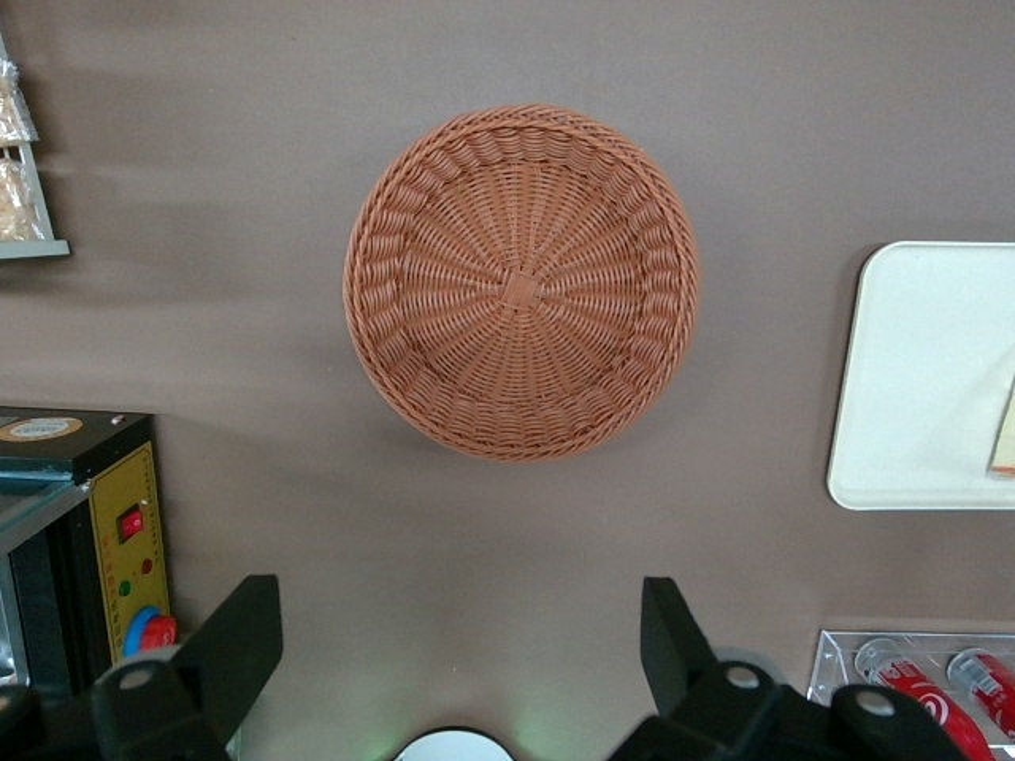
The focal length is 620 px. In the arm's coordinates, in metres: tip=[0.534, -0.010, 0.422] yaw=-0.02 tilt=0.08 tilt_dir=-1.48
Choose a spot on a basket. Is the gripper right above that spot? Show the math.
Basket: at (524, 282)
Going straight down, the gripper lands at: (491, 337)
Gap right in the image: about 0.030 m
Gap up in the image: about 0.049 m
Image right, in the arm's axes = (cos(yaw), sin(yaw)) = (cos(-0.02), sin(-0.02)) = (1.000, -0.020)
Image up, in the arm's axes = (-sin(yaw), cos(yaw)) = (0.020, 1.000)
Move = gap right * image right + gap up * image up = 0.030 * (1.000, -0.020) + 0.049 * (0.020, 1.000) = (0.031, 0.048) m
New position = tip + move = (0.534, -0.010) + (0.031, 0.048) = (0.565, 0.038) m
Length of the move = sqrt(0.031^2 + 0.048^2) = 0.057 m
Lined up (within 0.02 m)? 0.057 >= 0.02, so no
